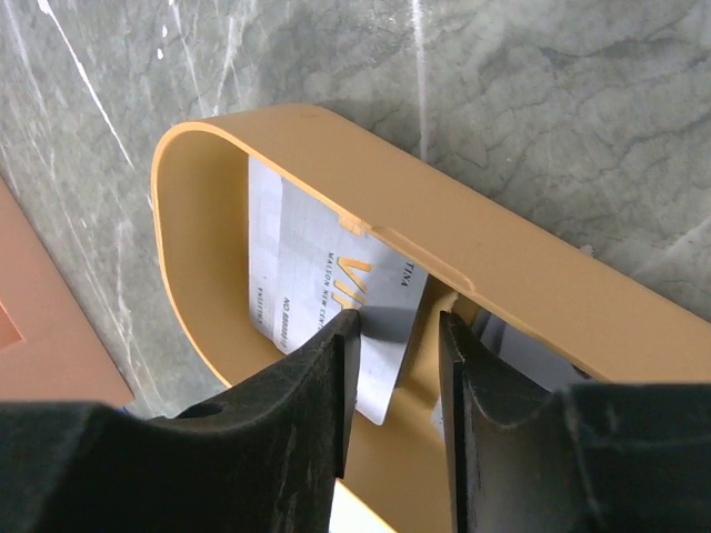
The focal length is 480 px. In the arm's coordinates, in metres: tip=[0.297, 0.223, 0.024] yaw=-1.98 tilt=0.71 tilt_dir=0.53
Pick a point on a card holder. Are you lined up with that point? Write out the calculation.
Card holder: at (502, 267)
Going straight down, the gripper lands at: (400, 324)
Offset right in the picture: about 0.039 m
Offset up in the picture: about 0.039 m
Picture right, in the arm's axes = (cos(yaw), sin(yaw)) = (cos(-1.98), sin(-1.98)) = (-0.398, -0.917)
Picture up, in the arm's axes = (-sin(yaw), cos(yaw)) = (0.917, -0.398)
Move = offset right * picture right + offset up * picture up = 0.039 * (-0.398, -0.917) + 0.039 * (0.917, -0.398) = (0.020, -0.051) m
New position = tip + move = (0.297, 0.223) + (0.020, -0.051) = (0.317, 0.172) m
Length of the move = sqrt(0.020^2 + (-0.051)^2) = 0.055 m
Lined up (within 0.02 m)? 0.055 >= 0.02, so no
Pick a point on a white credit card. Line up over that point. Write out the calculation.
White credit card: at (339, 271)
Going straight down, the gripper lands at: (400, 324)
Offset right in the picture: about -0.017 m
Offset up in the picture: about 0.017 m
Picture right, in the arm's axes = (cos(yaw), sin(yaw)) = (cos(-1.98), sin(-1.98)) = (-0.398, -0.917)
Picture up, in the arm's axes = (-sin(yaw), cos(yaw)) = (0.917, -0.398)
Move = offset right * picture right + offset up * picture up = -0.017 * (-0.398, -0.917) + 0.017 * (0.917, -0.398) = (0.022, 0.009) m
New position = tip + move = (0.297, 0.223) + (0.022, 0.009) = (0.319, 0.232) m
Length of the move = sqrt(0.022^2 + 0.009^2) = 0.024 m
Already lined up (within 0.02 m)? 0.024 >= 0.02, so no
